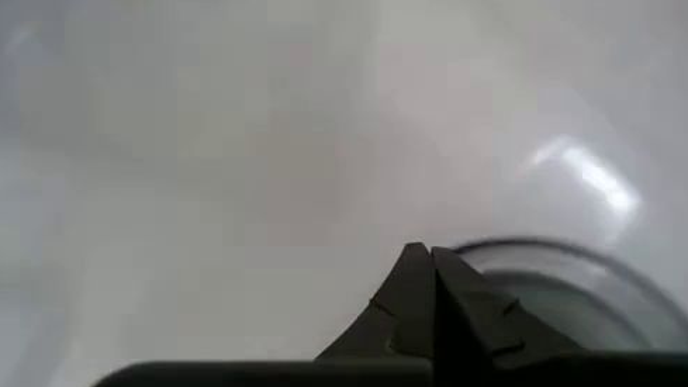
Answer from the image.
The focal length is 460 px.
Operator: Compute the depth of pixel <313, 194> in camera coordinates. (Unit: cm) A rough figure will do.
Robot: 17 cm
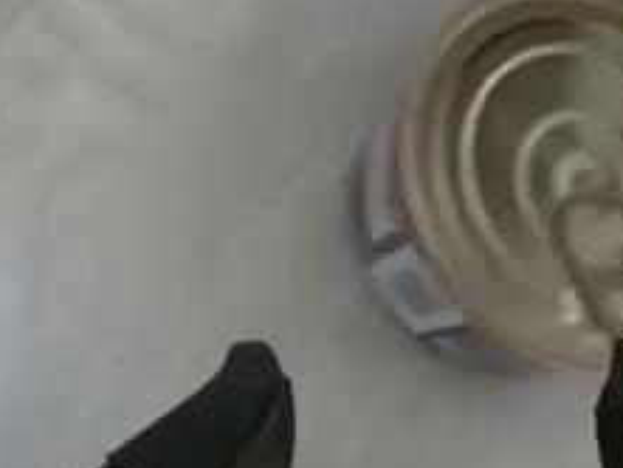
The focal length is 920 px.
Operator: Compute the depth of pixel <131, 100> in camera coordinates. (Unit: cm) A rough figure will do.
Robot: 21 cm
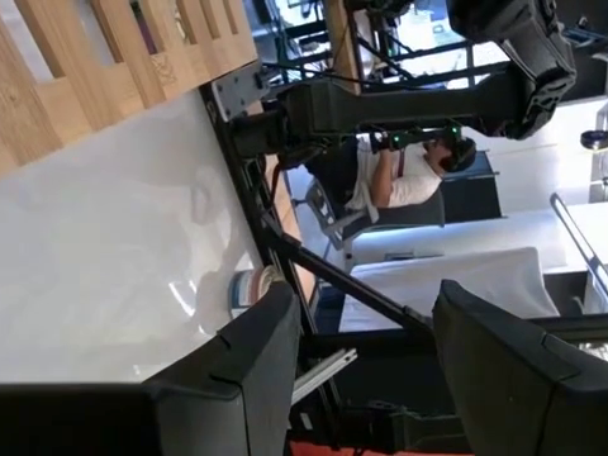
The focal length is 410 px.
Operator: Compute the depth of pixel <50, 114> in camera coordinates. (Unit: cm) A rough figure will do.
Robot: 10 cm
